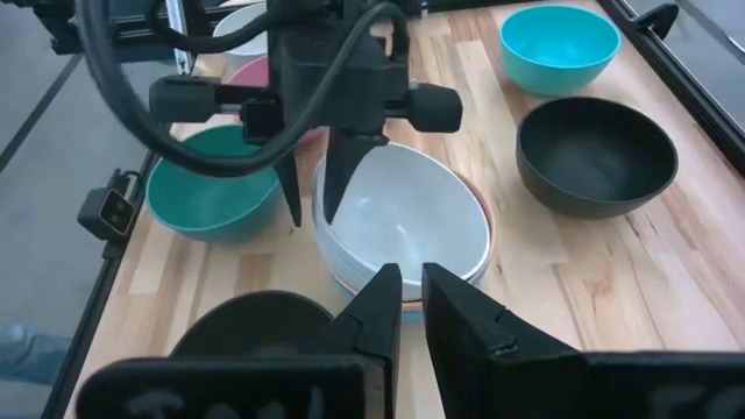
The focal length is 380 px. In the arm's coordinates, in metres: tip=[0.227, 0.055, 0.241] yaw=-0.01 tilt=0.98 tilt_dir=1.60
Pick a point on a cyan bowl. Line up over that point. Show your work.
Cyan bowl: pixel (218, 210)
Going straight down, the gripper lands at: (405, 409)
Offset right in the image ≈ -0.212 m
Offset up in the image ≈ 0.212 m
Image right, in the arm's axes = (cos(yaw), sin(yaw)) = (cos(-0.01), sin(-0.01)) = (1.000, -0.010)
Image up, in the arm's axes = (-sin(yaw), cos(yaw)) = (0.010, 1.000)
Move = offset right * image right + offset up * image up = -0.212 * (1.000, -0.010) + 0.212 * (0.010, 1.000) = (-0.210, 0.214) m
New position = tip + move = (0.227, 0.055) + (-0.210, 0.214) = (0.017, 0.269) m
Length of the move = sqrt((-0.210)^2 + 0.214^2) = 0.300 m
Already lined up (within 0.02 m)? 0.300 >= 0.02, so no
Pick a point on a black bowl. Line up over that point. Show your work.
Black bowl: pixel (596, 150)
Going straight down, the gripper lands at: (405, 409)
Offset right in the image ≈ 0.232 m
Offset up in the image ≈ 0.261 m
Image right, in the arm's axes = (cos(yaw), sin(yaw)) = (cos(-0.01), sin(-0.01)) = (1.000, -0.010)
Image up, in the arm's axes = (-sin(yaw), cos(yaw)) = (0.010, 1.000)
Move = offset right * image right + offset up * image up = 0.232 * (1.000, -0.010) + 0.261 * (0.010, 1.000) = (0.235, 0.259) m
New position = tip + move = (0.227, 0.055) + (0.235, 0.259) = (0.462, 0.314) m
Length of the move = sqrt(0.235^2 + 0.259^2) = 0.350 m
Already lined up (within 0.02 m)? 0.350 >= 0.02, so no
